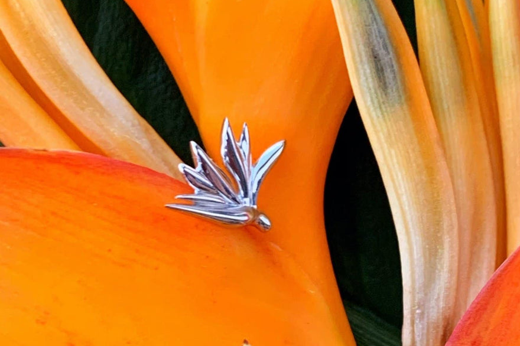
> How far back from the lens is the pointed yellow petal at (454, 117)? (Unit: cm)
Approx. 10.0 centimeters
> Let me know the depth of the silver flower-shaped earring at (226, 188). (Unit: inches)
Approx. 3.9 inches
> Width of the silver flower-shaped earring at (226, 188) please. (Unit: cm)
Approx. 1.1 centimeters
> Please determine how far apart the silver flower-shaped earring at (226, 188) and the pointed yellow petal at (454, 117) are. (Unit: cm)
Approx. 2.4 centimeters
